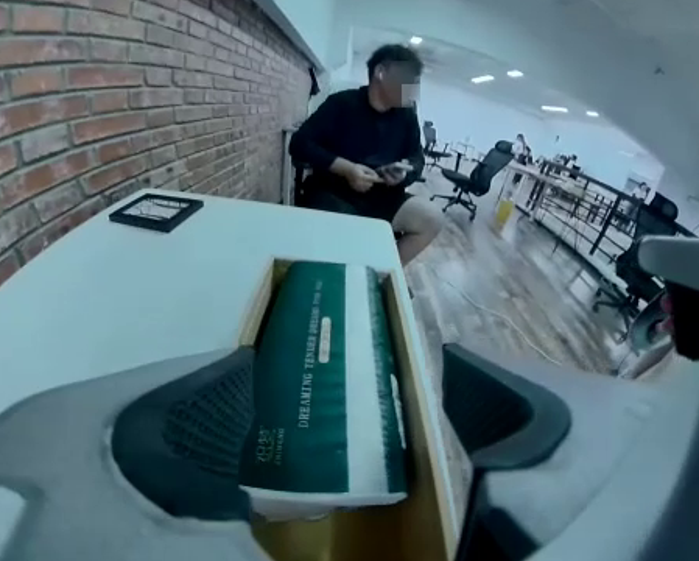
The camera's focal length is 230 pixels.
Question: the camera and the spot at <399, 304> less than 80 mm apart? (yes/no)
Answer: No.

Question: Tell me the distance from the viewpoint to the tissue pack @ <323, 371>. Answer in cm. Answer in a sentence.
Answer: The tissue pack @ <323, 371> sits 12.9 cm from the camera.

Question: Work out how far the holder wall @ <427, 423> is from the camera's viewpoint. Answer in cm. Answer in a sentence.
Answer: The depth of the holder wall @ <427, 423> is 11.4 cm.

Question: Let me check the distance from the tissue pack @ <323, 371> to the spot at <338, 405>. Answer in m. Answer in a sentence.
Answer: The real-world distance between the tissue pack @ <323, 371> and the spot at <338, 405> is approximately 0.021 m.

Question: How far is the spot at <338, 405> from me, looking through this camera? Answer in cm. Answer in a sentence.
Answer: From the lens, the spot at <338, 405> is about 11.6 cm away.

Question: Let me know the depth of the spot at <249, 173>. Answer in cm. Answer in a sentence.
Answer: In this image, the depth of the spot at <249, 173> is roughly 121.5 cm.

